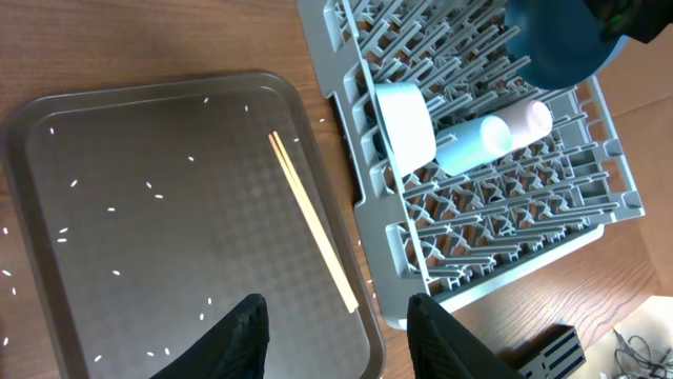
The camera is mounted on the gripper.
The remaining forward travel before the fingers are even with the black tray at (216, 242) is 0.237 metres.
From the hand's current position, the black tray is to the left.
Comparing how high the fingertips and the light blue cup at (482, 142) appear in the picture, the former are lower.
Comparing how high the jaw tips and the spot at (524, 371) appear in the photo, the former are higher.
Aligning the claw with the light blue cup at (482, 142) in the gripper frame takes 0.183 metres to the right and 0.066 metres down.
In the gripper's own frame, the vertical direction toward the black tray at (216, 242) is down.
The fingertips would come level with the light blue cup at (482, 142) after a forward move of 0.349 metres.
